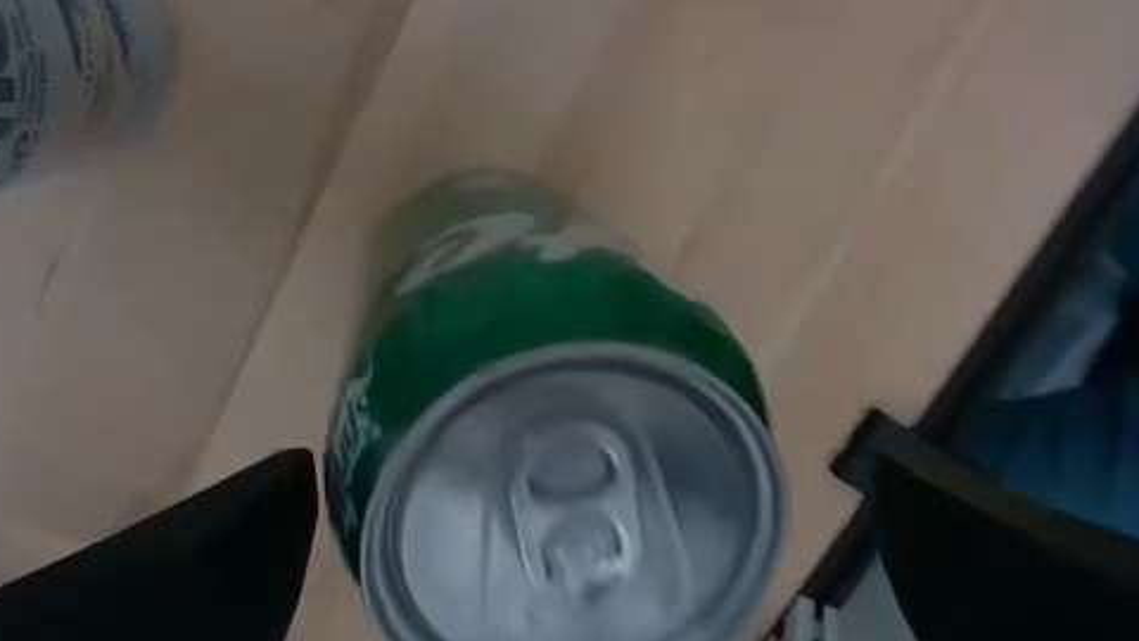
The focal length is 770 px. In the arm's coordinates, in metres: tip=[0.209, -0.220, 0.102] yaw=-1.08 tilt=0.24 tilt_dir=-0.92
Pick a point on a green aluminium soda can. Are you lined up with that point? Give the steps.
Green aluminium soda can: pixel (558, 487)
Spot straight below the gripper: (610, 491)
Gap right in the image ≈ -0.011 m
Gap up in the image ≈ 0.009 m
Image right, in the arm's axes = (cos(yaw), sin(yaw)) = (cos(-1.08), sin(-1.08)) = (0.471, -0.882)
Image up, in the arm's axes = (-sin(yaw), cos(yaw)) = (0.882, 0.471)
Move = gap right × image right + gap up × image up = -0.011 × (0.471, -0.882) + 0.009 × (0.882, 0.471) = (0.003, 0.014) m
New position = tip + move = (0.209, -0.220) + (0.003, 0.014) = (0.212, -0.206) m
Length of the move = √(0.003² + 0.014²) = 0.014 m
Lined up (within 0.02 m)? 0.014 < 0.02, so yes
